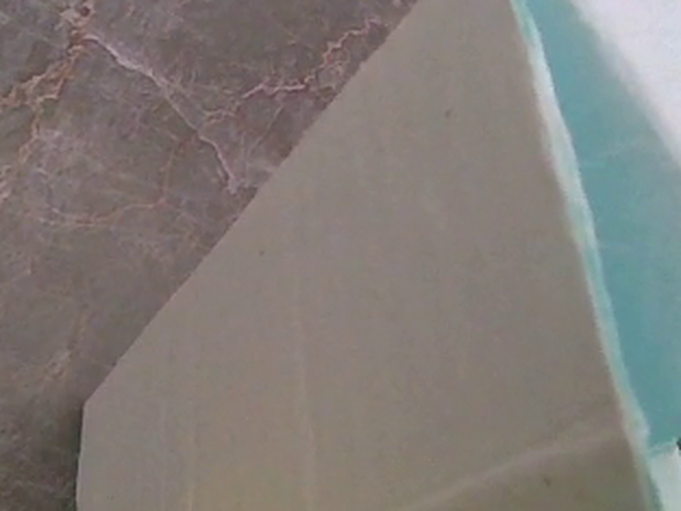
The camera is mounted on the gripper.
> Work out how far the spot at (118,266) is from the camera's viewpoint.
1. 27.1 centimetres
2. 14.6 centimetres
2. 14.6 centimetres
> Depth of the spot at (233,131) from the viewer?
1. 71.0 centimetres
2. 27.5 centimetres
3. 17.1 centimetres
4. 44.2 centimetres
3. 17.1 centimetres
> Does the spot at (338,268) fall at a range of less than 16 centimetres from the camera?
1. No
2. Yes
2. Yes
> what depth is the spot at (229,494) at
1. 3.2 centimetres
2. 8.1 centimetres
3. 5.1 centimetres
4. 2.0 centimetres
2. 8.1 centimetres
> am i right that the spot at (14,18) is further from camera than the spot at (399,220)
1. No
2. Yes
2. Yes
